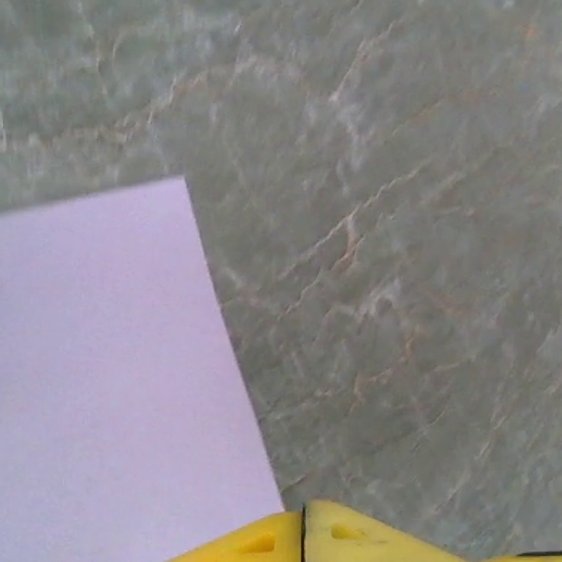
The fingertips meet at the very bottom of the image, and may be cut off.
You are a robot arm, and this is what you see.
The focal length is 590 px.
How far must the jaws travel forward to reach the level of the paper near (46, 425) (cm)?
4.6
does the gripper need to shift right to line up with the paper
No
